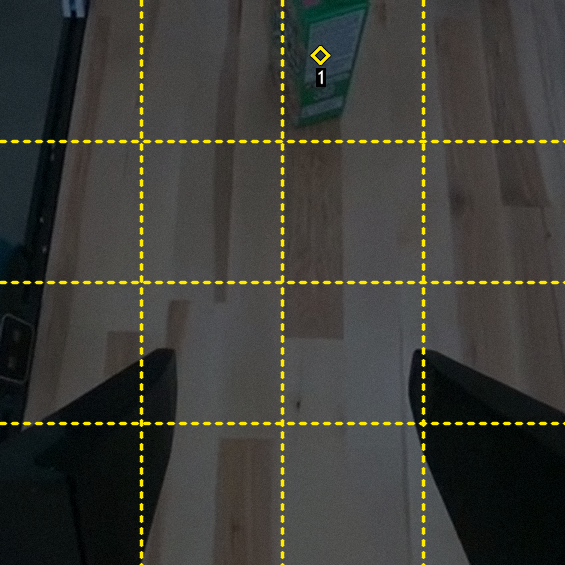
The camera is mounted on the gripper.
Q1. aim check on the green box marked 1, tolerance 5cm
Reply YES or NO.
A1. NO

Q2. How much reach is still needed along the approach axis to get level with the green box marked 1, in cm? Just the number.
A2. 29.4

